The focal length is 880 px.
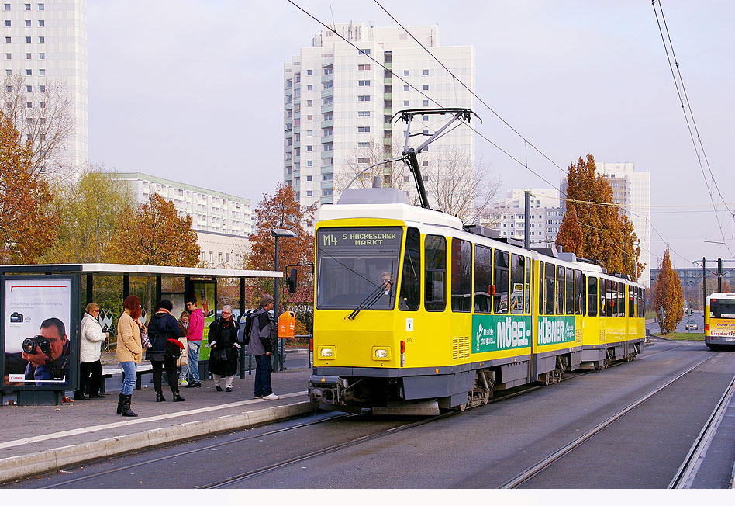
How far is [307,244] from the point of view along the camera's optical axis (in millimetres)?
43062

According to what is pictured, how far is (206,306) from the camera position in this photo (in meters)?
19.4

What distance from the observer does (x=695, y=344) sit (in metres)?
59.3

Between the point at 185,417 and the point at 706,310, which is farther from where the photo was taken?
the point at 706,310

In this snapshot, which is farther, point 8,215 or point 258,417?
point 8,215

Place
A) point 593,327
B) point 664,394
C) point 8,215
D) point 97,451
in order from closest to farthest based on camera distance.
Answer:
point 97,451
point 664,394
point 593,327
point 8,215

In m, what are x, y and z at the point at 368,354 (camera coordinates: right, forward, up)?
(0.02, 13.11, -1.51)

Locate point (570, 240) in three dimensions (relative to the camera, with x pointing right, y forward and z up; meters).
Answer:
(11.70, 50.84, 0.74)

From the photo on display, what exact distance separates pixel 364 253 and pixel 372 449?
3501mm

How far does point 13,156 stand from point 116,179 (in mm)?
20780

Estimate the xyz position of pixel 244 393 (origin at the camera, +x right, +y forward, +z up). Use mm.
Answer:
(-2343, 16797, -2668)

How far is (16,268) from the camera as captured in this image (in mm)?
15219

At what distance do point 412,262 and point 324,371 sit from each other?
2.12 m

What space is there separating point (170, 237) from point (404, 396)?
33.2m

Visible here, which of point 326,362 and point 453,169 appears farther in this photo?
point 453,169

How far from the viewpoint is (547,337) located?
20547 mm

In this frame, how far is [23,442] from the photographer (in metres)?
10.2

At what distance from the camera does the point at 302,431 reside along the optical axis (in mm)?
12578

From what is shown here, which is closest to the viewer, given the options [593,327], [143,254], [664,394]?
[664,394]

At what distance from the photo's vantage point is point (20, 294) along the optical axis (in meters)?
14.8

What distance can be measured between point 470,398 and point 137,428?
630 centimetres

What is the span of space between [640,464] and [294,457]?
12.7ft

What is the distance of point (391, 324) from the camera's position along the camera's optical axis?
1299 centimetres
